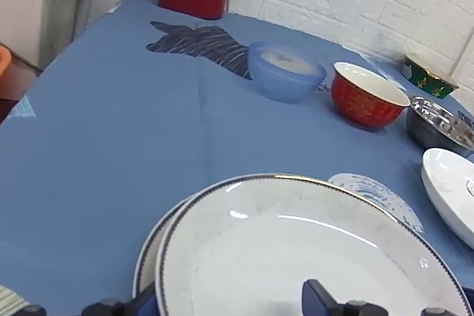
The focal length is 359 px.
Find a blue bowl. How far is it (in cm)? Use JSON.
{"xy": [285, 73], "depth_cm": 38.1}
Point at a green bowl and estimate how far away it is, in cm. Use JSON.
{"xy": [429, 80], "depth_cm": 74.0}
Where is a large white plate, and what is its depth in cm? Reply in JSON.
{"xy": [290, 265], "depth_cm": 19.2}
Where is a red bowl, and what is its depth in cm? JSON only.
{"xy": [369, 102], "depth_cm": 39.2}
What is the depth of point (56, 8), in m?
0.530
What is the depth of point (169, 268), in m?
0.144
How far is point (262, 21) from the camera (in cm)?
73.9
